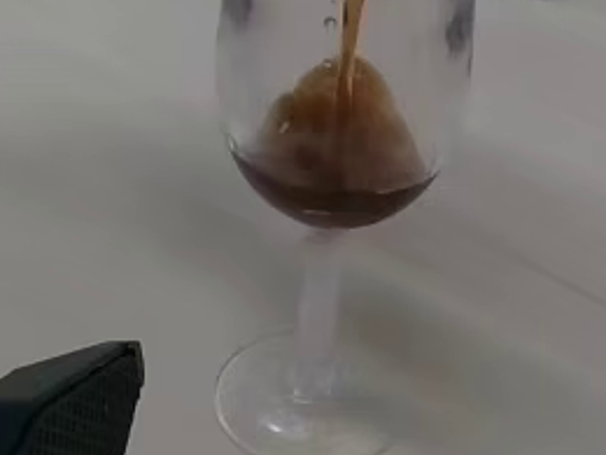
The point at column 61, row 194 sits 40.7 cm from the camera.
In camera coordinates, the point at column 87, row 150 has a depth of 43.9 cm.
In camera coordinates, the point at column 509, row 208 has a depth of 43.0 cm.
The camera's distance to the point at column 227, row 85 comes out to 24.7 cm.
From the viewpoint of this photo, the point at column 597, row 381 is 33.5 cm away.
